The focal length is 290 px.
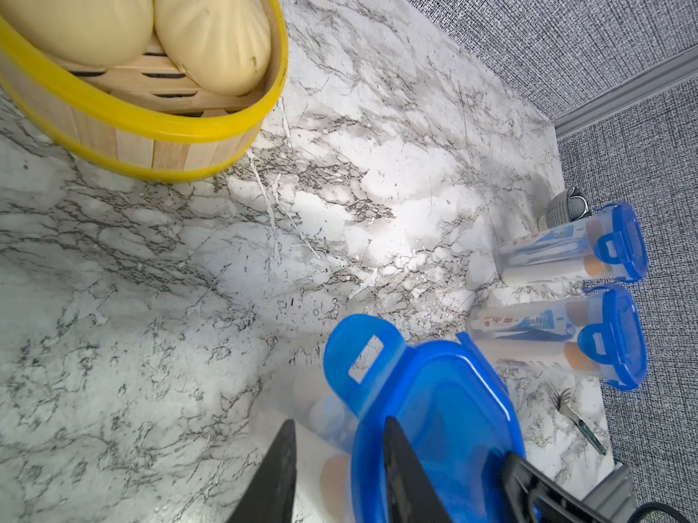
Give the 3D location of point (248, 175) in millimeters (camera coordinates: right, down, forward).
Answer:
(-80, -64, 230)

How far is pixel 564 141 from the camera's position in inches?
30.00

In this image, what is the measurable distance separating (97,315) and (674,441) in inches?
35.95

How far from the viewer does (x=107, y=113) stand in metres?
0.13

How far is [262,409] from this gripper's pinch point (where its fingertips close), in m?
0.14

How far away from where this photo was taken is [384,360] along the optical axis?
10.3 cm

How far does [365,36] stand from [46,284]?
0.37 meters

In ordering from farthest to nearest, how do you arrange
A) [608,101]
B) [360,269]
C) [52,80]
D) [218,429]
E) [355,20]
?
[608,101] → [355,20] → [360,269] → [218,429] → [52,80]

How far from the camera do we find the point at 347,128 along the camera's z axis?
303mm

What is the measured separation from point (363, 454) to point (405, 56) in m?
0.43

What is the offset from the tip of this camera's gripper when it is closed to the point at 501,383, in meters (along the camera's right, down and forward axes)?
(0.070, -0.003, 0.034)

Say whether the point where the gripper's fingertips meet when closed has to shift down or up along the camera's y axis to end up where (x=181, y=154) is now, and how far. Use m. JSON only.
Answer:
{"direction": "up", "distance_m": 0.112}

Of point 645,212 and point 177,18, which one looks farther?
point 645,212

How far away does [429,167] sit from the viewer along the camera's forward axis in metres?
0.38

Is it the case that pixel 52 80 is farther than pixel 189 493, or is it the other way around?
pixel 189 493

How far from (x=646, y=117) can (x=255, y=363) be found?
0.89 meters

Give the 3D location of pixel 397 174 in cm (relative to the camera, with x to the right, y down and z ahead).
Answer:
(5.4, -9.2, 33.9)

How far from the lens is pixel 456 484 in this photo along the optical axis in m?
0.11

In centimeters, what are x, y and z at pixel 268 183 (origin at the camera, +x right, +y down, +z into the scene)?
(-6.7, -6.0, 24.0)

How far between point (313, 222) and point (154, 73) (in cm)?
14.5

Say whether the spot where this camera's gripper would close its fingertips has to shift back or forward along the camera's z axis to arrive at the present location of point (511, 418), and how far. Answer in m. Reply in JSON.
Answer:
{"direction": "forward", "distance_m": 0.028}

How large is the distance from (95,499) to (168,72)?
238mm

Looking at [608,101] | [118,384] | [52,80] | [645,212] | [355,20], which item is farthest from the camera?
[608,101]

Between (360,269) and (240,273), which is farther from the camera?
(360,269)

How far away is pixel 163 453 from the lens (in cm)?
16.9

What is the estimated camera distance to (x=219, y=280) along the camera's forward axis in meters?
0.20

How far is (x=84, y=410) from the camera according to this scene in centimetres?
15.1
